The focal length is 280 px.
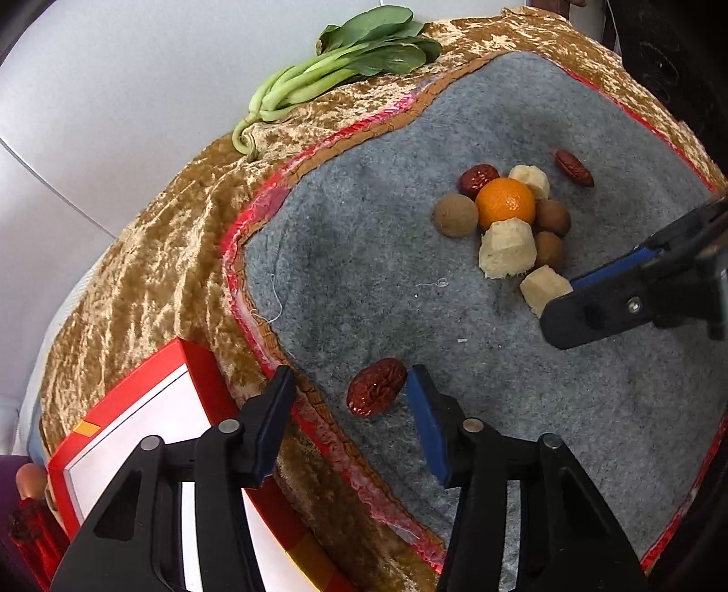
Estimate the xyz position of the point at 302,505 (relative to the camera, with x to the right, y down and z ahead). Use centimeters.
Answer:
(-2.2, 9.7, 10.3)

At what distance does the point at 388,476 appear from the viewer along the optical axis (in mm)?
104

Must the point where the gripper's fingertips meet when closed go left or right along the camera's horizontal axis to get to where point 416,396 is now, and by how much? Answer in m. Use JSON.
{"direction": "right", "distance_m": 0.026}

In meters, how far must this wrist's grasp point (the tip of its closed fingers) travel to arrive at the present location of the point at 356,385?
0.016

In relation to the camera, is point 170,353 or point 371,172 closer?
point 170,353

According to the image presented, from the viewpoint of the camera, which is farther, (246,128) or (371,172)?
(246,128)

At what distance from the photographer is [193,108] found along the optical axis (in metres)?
0.185

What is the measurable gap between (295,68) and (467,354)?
27.6cm

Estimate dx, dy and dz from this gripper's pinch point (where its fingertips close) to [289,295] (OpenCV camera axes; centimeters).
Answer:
(-3.0, -3.6, 0.4)

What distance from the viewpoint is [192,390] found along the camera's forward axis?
0.139 meters

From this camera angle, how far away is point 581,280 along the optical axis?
0.330 feet

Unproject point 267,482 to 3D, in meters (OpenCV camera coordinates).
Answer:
(-0.039, 0.085, 0.106)

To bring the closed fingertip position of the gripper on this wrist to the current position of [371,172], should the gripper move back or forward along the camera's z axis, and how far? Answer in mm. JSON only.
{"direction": "forward", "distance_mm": 23}

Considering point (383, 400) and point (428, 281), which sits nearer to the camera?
point (383, 400)

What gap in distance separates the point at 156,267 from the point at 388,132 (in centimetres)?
19.6

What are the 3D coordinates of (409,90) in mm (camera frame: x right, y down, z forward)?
(53, -185, 196)

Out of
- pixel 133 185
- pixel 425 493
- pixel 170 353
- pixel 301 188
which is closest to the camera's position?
pixel 425 493

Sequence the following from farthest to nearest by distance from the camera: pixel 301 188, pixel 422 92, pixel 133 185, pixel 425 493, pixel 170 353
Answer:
pixel 133 185, pixel 422 92, pixel 301 188, pixel 170 353, pixel 425 493

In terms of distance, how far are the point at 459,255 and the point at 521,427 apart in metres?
0.092

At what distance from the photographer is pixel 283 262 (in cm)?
14.0

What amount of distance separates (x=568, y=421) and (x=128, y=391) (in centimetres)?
24.4

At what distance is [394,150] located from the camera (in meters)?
0.158

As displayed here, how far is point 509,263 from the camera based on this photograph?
118 mm

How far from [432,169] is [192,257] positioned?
0.523 feet

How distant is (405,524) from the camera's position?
0.296 ft

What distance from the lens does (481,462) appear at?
59 mm

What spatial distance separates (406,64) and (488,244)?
0.665 ft
